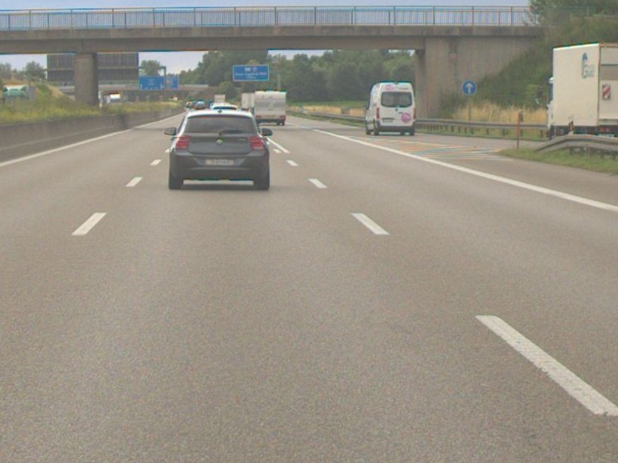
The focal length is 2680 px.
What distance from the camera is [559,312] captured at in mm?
19891

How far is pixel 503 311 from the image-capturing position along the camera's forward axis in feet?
65.4

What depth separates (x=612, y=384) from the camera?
14.8 m

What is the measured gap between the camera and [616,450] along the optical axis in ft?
39.5

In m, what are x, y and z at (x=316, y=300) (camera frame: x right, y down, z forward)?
(0.06, 0.53, 20.97)

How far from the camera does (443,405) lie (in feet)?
45.3

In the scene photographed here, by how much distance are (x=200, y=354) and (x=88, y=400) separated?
2.61m

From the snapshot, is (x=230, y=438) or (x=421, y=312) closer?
(x=230, y=438)

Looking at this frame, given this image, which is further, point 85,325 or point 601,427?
point 85,325

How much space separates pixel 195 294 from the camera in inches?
842

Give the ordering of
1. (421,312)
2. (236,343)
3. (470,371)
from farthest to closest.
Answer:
(421,312), (236,343), (470,371)

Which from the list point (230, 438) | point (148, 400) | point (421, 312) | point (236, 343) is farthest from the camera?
point (421, 312)

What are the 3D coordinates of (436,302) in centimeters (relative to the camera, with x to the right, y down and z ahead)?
(98, 54, 2064)

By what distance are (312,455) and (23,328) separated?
6.88m

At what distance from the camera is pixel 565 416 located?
1334cm

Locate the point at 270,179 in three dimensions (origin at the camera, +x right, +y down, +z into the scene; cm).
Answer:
(-65, -88, 4555)

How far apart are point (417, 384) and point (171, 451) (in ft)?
10.8

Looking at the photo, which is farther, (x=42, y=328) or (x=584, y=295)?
(x=584, y=295)

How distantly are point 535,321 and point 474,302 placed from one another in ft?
5.01

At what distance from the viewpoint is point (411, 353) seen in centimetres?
1661

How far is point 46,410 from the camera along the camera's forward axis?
44.3ft

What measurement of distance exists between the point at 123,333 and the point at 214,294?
365 centimetres

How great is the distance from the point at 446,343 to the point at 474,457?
565cm
